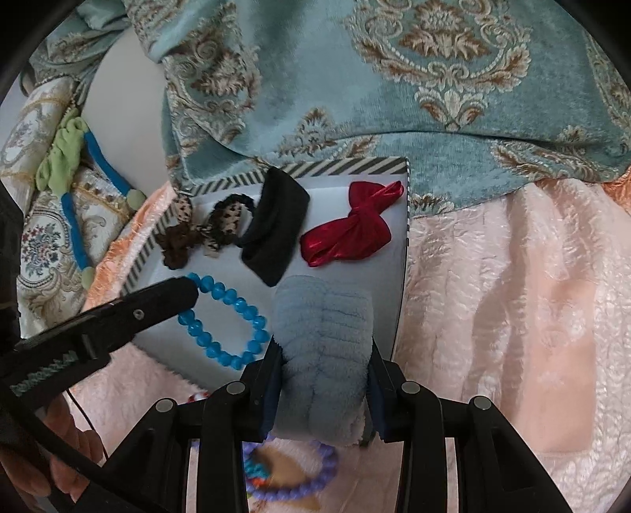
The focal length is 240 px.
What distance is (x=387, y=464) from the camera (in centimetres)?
11.3

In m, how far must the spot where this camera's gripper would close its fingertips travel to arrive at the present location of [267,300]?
0.088

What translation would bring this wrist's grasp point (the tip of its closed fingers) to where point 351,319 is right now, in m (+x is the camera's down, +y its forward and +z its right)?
(-0.019, -0.025, 0.013)

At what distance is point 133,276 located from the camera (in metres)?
0.263

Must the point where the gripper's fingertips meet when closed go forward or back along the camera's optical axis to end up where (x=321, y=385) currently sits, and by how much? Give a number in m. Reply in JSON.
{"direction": "back", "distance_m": 0.038}

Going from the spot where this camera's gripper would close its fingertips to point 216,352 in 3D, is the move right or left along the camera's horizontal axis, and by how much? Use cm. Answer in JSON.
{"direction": "left", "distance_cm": 6.1}

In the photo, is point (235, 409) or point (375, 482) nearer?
point (235, 409)

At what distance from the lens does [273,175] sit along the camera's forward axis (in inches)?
8.38

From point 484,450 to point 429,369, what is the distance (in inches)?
3.77

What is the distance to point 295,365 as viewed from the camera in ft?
0.320

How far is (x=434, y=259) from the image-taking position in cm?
17.0

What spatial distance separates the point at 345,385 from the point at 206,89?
0.403m

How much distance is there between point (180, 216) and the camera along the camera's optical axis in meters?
0.287

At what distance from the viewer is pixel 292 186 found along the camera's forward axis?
214mm

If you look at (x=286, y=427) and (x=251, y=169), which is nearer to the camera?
(x=286, y=427)

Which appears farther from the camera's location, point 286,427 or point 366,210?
point 366,210

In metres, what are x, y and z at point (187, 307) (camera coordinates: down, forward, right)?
(0.015, 0.120, -0.072)

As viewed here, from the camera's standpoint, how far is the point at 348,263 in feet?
0.639

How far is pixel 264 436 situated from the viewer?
2.57 inches

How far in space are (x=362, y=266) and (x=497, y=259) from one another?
11.1 centimetres

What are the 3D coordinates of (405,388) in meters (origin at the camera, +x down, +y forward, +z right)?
(0.038, 0.074, 0.030)

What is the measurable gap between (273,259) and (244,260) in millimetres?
26

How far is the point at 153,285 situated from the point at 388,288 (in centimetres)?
15.2

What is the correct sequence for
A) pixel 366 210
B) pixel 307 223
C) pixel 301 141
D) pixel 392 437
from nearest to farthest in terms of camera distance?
pixel 392 437, pixel 366 210, pixel 307 223, pixel 301 141

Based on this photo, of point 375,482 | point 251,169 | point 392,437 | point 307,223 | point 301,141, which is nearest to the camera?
point 392,437

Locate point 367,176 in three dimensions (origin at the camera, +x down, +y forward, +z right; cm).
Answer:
(-10.3, 22.3, 5.0)

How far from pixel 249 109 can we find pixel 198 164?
5.03 inches
